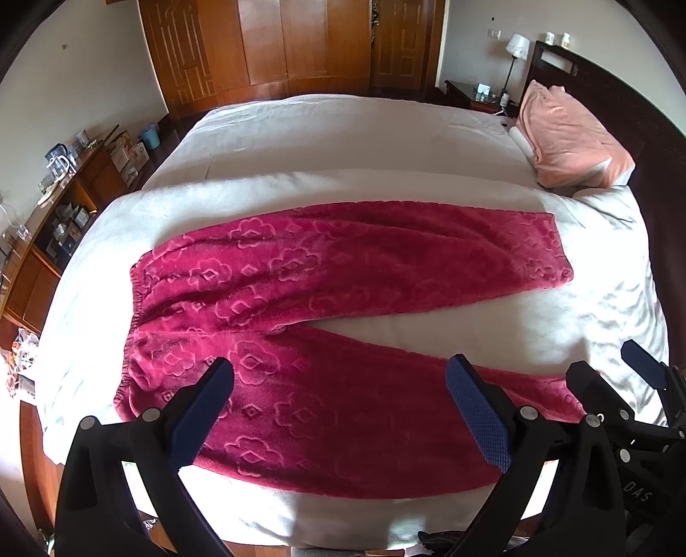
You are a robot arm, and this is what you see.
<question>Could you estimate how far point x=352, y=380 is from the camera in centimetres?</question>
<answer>36.5 centimeters</answer>
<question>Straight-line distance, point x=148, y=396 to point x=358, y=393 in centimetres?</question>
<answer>37.8 centimeters</answer>
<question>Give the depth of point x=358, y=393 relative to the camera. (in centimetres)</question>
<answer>35.6 centimeters</answer>
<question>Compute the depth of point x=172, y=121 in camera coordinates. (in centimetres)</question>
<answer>252.4 centimeters</answer>
